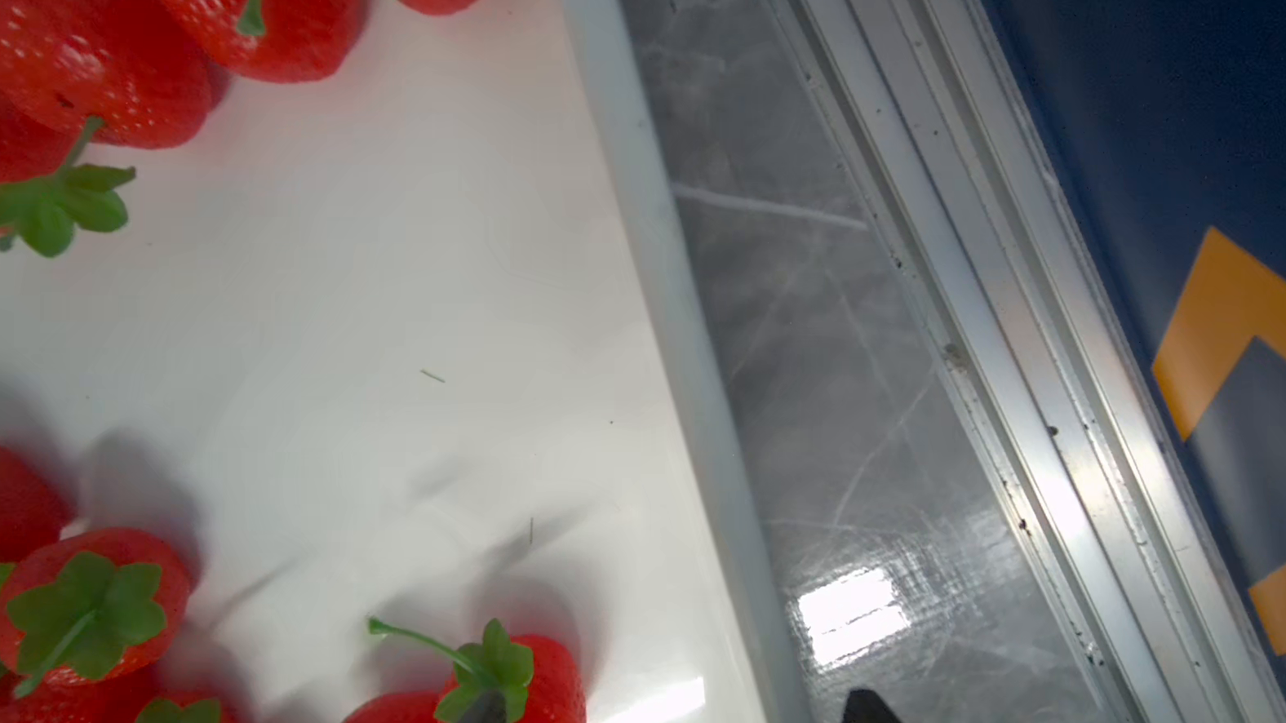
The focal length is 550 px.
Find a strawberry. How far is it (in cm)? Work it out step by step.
Position in the image: (91, 601)
Opposite edges: (67, 539), (109, 677)
Size in the image = sqrt((109 - 67)^2 + (677 - 539)^2) = 144 px
Physical size ≈ 3.7 cm
Depth = focal length * physical size / size in the image = 550 * 3.7 / 144 = 14.1 cm
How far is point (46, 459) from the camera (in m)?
0.170
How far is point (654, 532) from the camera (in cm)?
15.6
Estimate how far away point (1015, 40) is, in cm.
16.0
